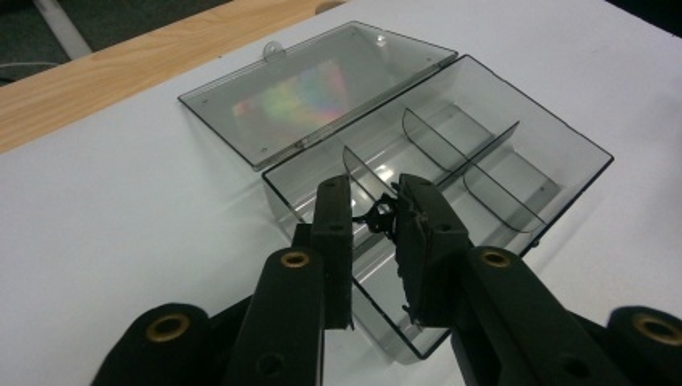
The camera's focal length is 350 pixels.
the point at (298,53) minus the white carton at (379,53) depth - not in the image
measured distance the point at (52,201) to the point at (71,28) - 57.6 inches
the point at (23,287) / the point at (261,205) distance - 5.5 inches
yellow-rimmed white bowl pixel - not in this picture
measured depth of the dividers at (365,172) - 9.2 inches
